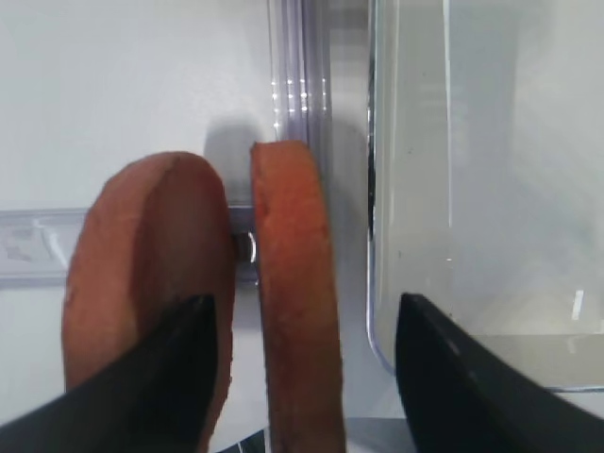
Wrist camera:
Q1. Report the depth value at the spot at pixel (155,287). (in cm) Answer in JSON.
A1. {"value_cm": 10.5}

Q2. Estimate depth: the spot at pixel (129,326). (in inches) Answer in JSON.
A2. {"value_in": 3.8}

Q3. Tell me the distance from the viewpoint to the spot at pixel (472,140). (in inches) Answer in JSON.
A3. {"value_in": 6.9}

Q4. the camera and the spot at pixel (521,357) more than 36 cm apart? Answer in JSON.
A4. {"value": false}

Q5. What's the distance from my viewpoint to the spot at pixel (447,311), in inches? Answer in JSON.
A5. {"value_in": 7.7}

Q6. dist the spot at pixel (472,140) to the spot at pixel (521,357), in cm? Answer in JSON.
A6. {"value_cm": 9.1}

